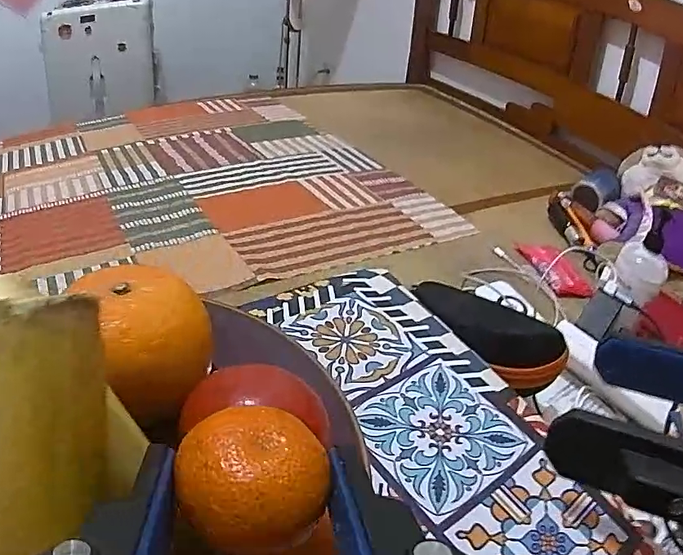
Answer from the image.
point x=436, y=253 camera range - 70.7 cm.
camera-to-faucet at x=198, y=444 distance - Not in this picture.
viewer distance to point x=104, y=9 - 129.0 cm.
